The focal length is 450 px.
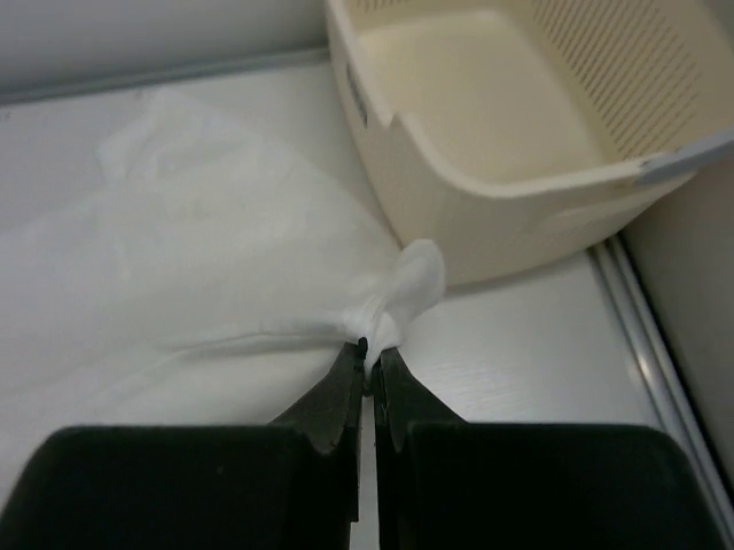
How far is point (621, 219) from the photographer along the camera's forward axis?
1.253ft

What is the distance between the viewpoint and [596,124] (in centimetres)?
45.8

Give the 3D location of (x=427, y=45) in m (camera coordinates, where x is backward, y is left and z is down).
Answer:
(-0.528, -0.064, -0.274)

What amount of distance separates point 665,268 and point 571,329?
114mm

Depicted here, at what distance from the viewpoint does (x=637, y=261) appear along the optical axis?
46.1 cm

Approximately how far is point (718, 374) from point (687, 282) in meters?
0.085

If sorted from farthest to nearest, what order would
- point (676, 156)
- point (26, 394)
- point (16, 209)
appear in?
point (16, 209)
point (26, 394)
point (676, 156)

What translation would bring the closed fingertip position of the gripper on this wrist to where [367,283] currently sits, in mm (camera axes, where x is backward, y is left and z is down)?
(-289, 3, -18)

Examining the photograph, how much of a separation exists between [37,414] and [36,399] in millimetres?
14

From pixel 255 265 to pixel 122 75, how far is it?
321 mm

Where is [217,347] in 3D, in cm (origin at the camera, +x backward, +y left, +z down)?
(-40.8, 14.1, 6.3)

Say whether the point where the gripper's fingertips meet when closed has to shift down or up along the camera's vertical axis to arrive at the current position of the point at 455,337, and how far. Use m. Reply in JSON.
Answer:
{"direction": "down", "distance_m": 0.032}

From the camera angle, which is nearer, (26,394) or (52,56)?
(26,394)

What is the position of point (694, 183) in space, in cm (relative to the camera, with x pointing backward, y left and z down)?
(-38.5, -27.8, -8.1)

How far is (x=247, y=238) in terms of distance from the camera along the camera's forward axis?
45.3 centimetres

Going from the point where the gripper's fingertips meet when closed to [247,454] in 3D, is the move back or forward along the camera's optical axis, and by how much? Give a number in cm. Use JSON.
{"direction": "back", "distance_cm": 11.6}

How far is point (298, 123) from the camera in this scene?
50.5cm

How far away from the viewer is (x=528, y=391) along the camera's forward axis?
1.319 ft

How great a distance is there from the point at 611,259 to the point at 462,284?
159mm

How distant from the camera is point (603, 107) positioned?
44.5cm

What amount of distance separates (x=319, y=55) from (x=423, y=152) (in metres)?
0.353

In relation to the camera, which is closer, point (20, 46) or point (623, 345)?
point (623, 345)

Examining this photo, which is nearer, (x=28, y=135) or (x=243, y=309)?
(x=243, y=309)

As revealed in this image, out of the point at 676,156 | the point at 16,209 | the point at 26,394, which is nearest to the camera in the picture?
the point at 676,156

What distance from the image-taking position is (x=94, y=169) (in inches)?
18.94

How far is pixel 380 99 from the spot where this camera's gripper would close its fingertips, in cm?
23.1

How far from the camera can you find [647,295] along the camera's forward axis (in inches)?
17.61
